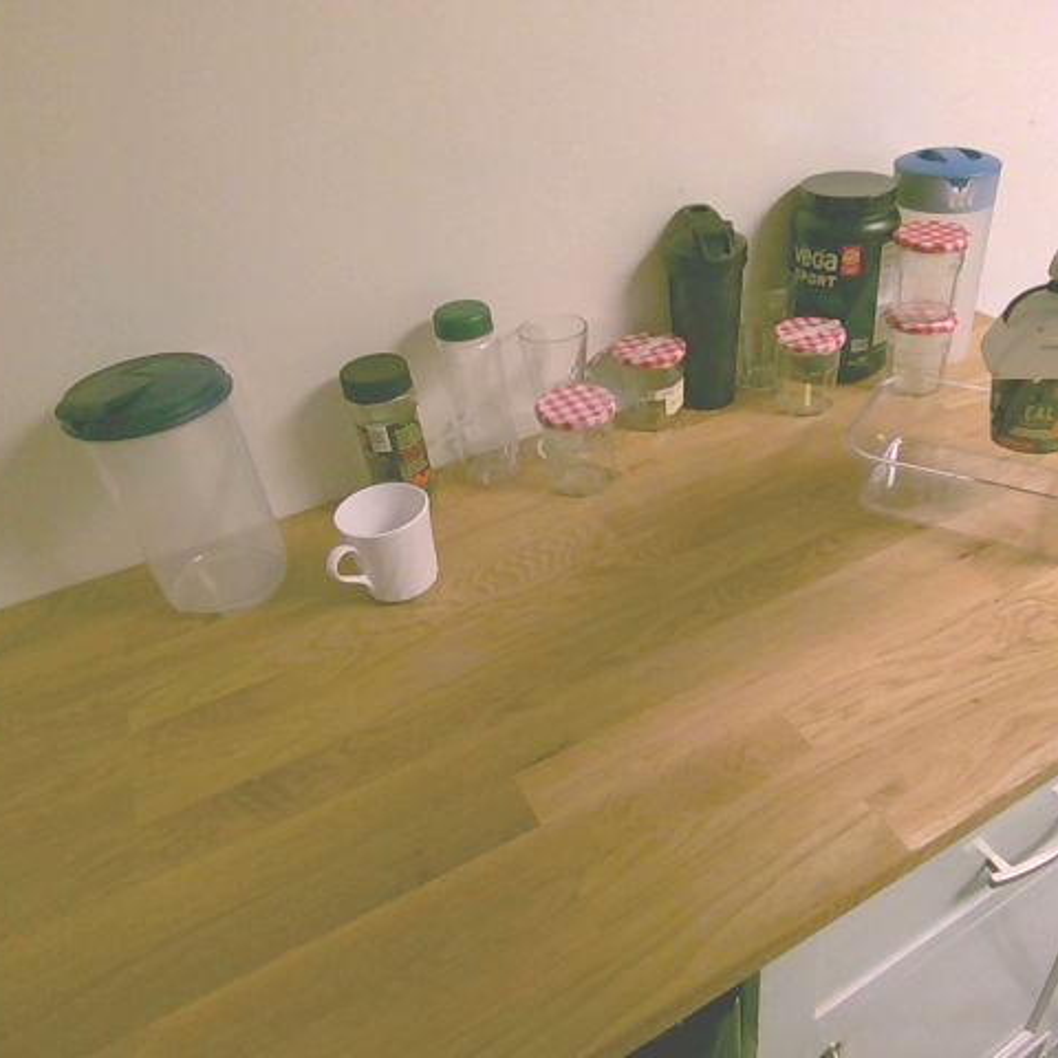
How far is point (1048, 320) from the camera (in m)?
0.645
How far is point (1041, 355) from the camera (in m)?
0.681
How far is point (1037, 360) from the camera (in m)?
0.685
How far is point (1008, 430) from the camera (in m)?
0.787
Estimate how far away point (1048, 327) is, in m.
0.650
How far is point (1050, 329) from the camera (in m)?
0.653
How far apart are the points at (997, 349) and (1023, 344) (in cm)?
2.2
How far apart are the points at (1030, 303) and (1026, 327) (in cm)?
1.8
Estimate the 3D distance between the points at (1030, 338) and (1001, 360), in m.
0.029
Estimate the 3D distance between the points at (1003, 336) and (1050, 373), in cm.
6.0
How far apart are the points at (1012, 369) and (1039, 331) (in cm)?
4.5
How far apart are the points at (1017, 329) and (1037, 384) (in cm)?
8.5
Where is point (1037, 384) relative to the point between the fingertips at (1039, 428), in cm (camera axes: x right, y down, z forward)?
-3.9, -2.8, -8.1
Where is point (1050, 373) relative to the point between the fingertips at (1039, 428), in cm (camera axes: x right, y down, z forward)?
-4.0, -3.3, -10.5
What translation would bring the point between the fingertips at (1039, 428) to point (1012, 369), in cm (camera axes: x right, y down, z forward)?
-7.4, -3.5, -11.3
